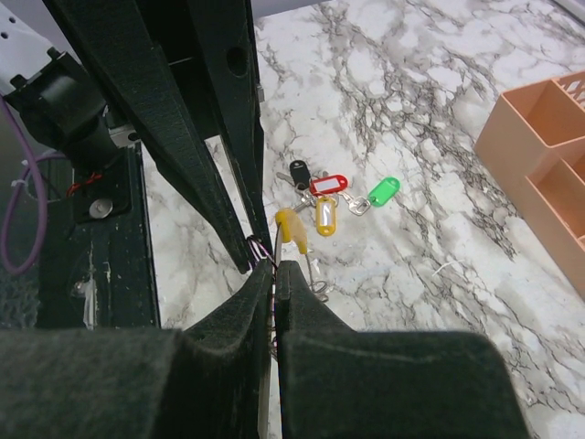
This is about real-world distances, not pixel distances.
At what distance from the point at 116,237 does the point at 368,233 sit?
300 mm

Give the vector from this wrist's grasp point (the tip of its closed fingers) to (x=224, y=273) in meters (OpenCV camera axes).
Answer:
(-0.071, 0.039, 0.251)

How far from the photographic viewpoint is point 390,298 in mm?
371

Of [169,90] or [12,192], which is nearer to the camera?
[169,90]

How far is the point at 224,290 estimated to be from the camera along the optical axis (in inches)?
15.32

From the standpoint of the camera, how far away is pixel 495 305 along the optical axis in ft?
1.174

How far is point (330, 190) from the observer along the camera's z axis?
0.437 m

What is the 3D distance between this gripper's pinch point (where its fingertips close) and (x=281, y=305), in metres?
0.056

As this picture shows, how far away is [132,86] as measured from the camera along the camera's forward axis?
0.120 metres

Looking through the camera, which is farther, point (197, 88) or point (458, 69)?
point (458, 69)

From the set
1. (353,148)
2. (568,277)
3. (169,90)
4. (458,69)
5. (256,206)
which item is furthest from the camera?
(458,69)

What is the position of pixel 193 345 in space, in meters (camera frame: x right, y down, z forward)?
(-0.010, 0.012, 0.035)

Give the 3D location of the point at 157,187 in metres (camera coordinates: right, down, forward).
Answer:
(-0.178, -0.044, 0.468)

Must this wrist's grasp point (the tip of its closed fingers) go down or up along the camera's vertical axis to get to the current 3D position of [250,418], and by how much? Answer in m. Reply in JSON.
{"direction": "down", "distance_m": 0.019}

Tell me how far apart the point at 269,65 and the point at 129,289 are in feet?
1.296

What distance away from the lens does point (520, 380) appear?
323 millimetres

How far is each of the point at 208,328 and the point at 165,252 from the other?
1.200 ft

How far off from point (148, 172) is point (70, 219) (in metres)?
0.112

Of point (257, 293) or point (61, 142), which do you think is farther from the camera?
point (61, 142)

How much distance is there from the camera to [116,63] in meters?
0.115

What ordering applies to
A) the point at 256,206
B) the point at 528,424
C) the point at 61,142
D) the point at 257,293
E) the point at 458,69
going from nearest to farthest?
the point at 257,293, the point at 256,206, the point at 528,424, the point at 61,142, the point at 458,69

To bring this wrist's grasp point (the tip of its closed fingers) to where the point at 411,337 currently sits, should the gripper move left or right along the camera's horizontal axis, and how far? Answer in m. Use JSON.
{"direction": "right", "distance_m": 0.018}

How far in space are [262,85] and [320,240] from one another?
0.917ft

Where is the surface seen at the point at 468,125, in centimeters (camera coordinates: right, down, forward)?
(23.3, -12.7, 47.8)

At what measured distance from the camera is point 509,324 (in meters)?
0.348

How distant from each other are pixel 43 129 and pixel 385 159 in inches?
15.51

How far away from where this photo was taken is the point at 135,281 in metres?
0.403
